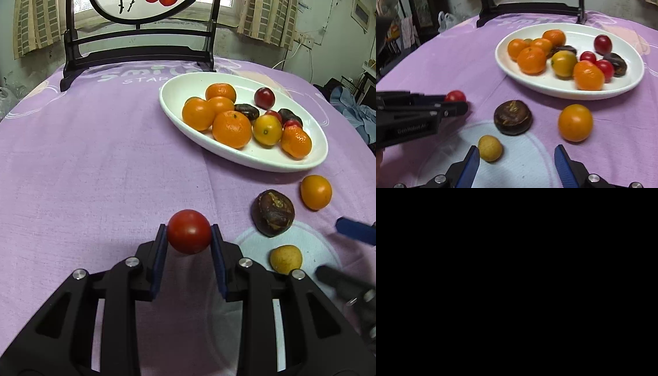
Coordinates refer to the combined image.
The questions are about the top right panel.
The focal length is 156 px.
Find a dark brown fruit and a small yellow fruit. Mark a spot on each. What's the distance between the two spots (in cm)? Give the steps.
Dark brown fruit: at (513, 117), depth ~ 16.2 cm
Small yellow fruit: at (490, 148), depth ~ 14.3 cm
Gap across the image ~ 3.5 cm
Depth gap = 16.2 - 14.3 = 1.9 cm
Straight-line distance = sqrt(gap across the image**2 + depth gap**2) = sqrt(3.5**2 + 1.9**2) = 4.0 cm
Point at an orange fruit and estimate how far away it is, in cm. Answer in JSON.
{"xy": [575, 122], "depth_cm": 13.9}
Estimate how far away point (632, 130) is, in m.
0.146
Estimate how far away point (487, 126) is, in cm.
18.3
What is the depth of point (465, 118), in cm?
19.6
